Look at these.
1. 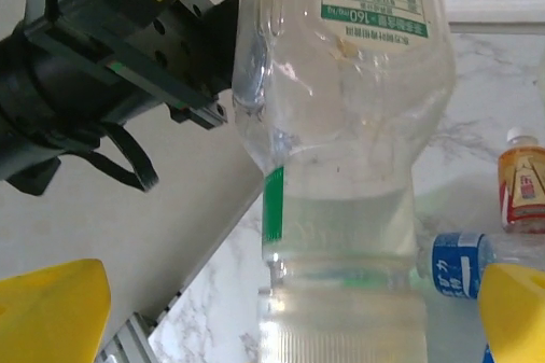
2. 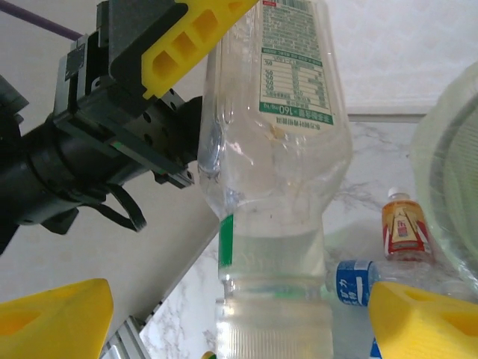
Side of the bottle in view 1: right.
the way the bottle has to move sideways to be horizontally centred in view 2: left.
